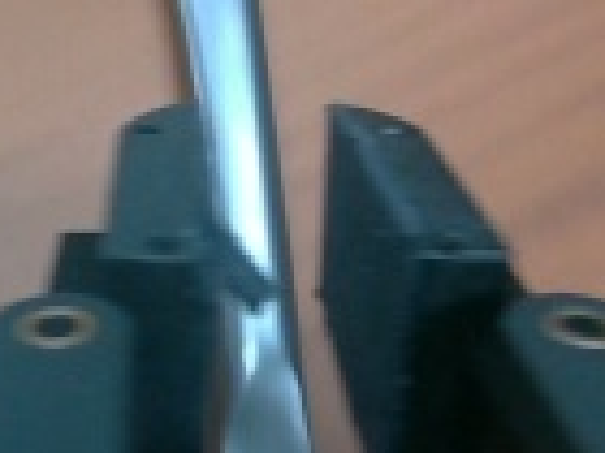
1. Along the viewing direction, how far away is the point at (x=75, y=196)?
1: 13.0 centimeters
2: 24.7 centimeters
1
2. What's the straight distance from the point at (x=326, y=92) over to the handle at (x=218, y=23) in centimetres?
2.1 centimeters
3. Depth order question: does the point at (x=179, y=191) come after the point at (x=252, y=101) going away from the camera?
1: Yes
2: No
2
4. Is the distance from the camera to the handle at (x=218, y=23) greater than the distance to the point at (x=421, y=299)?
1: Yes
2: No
1
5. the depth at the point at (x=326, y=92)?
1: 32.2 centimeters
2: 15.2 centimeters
2
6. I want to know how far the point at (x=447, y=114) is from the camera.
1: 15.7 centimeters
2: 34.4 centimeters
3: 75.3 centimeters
1
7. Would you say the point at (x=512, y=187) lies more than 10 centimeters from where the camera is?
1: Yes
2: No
1
